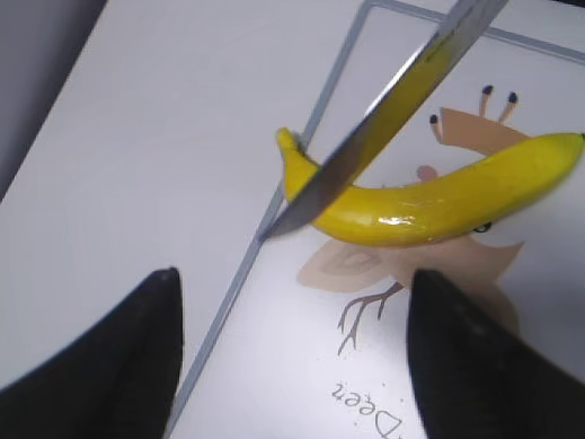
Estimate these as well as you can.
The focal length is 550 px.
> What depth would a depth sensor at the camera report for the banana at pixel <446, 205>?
around 0.315 meters
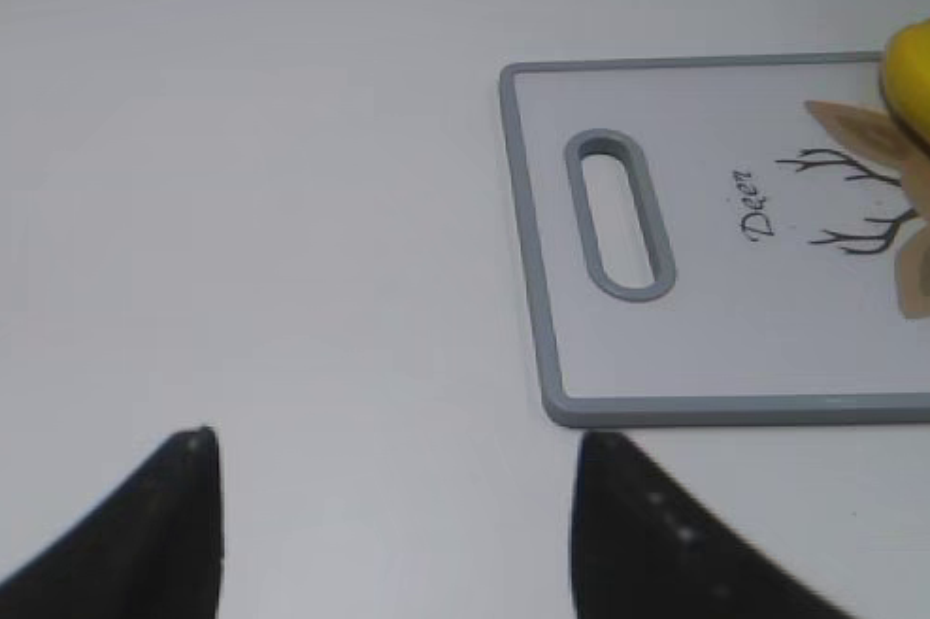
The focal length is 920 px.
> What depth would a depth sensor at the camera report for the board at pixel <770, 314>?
around 0.406 meters
